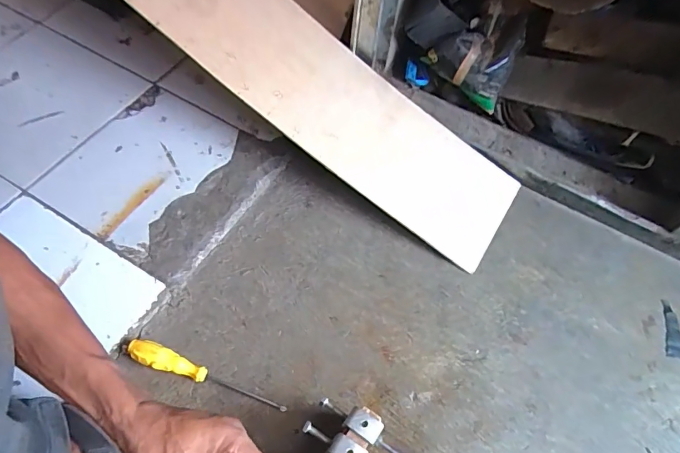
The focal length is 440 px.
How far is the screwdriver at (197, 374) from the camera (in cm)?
57.9
